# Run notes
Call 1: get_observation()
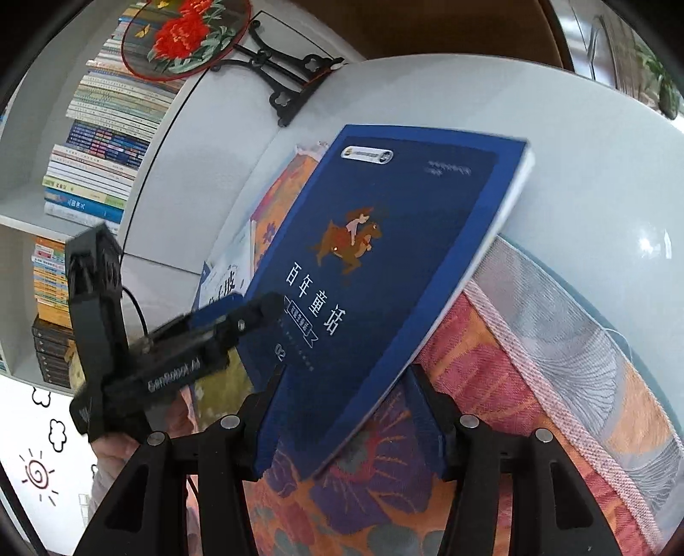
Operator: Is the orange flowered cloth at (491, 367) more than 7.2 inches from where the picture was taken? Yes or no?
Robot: no
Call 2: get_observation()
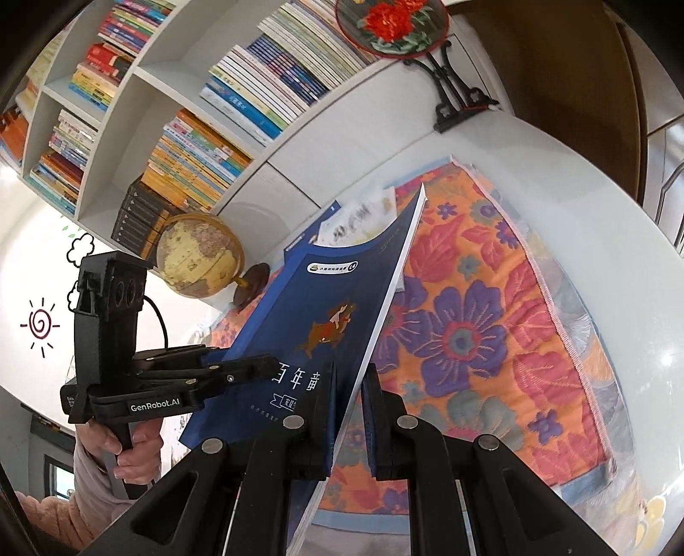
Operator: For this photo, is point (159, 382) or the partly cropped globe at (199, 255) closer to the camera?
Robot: point (159, 382)
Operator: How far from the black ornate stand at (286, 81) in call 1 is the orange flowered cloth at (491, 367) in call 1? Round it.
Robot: 17 inches
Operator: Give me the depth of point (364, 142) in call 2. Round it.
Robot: 18 inches
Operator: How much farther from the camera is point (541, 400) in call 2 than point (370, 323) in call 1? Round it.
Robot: 1 inch
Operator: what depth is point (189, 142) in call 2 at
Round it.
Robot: 17 inches
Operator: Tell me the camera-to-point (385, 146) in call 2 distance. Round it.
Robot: 19 inches
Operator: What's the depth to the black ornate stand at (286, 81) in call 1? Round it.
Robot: 11 inches
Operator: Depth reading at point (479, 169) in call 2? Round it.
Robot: 13 inches
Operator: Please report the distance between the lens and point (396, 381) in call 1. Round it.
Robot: 5 inches
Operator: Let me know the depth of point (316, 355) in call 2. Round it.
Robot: 7 inches
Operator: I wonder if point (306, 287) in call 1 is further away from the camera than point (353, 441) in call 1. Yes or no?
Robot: yes
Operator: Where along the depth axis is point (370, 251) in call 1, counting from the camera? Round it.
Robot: 6 inches
